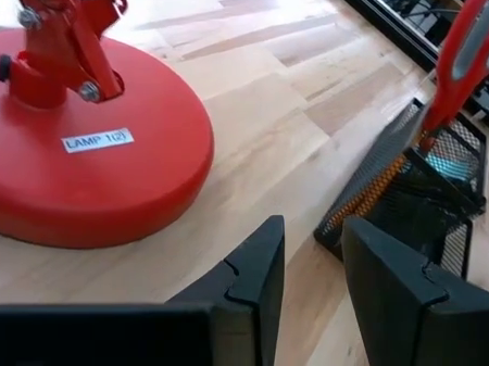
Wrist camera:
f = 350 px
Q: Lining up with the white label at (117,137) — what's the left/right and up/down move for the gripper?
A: Left by 104 mm, then up by 8 mm
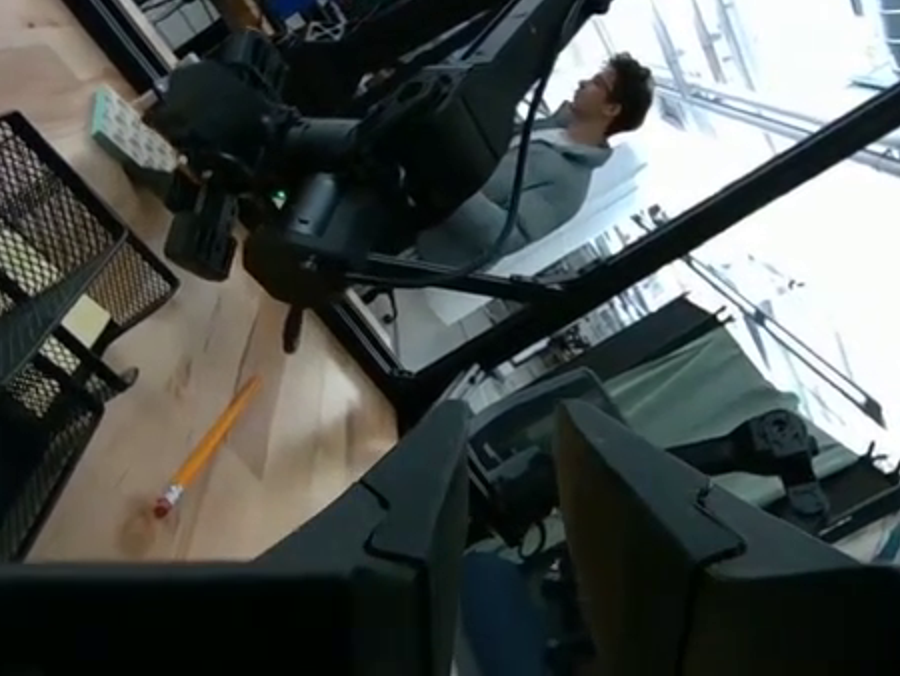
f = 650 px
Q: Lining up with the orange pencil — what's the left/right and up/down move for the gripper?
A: Left by 161 mm, then down by 143 mm
